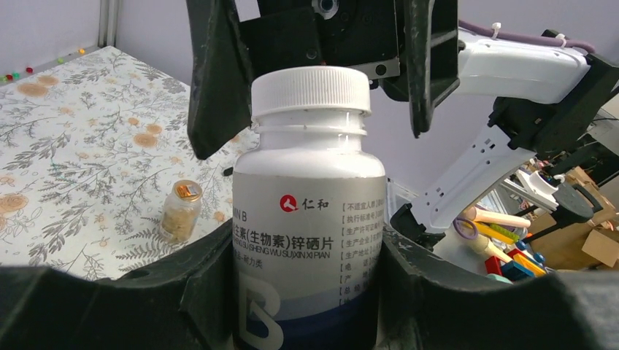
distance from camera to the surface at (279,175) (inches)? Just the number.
3.3
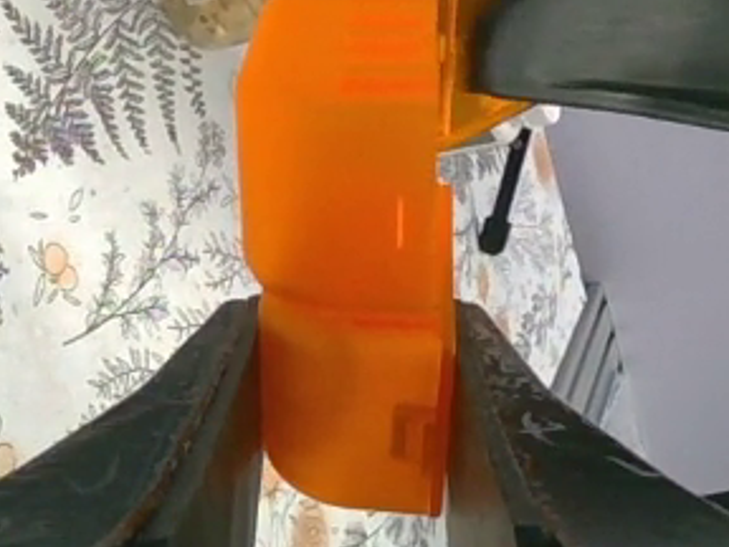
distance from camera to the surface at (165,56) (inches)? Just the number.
15.2
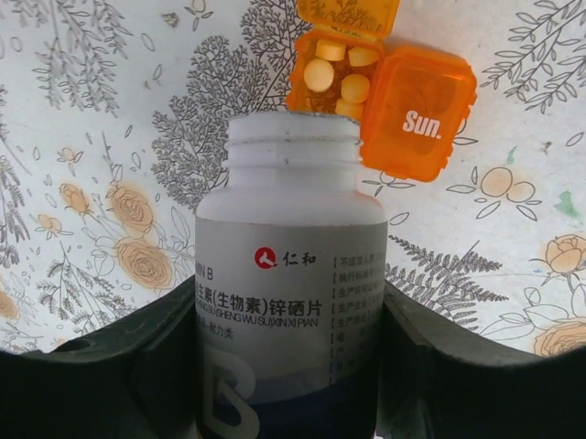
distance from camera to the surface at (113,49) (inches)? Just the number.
6.8
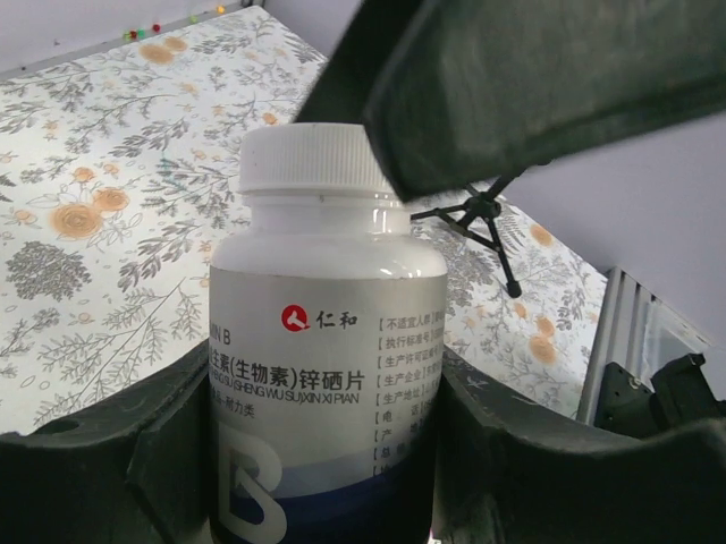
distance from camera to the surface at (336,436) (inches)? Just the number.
3.4
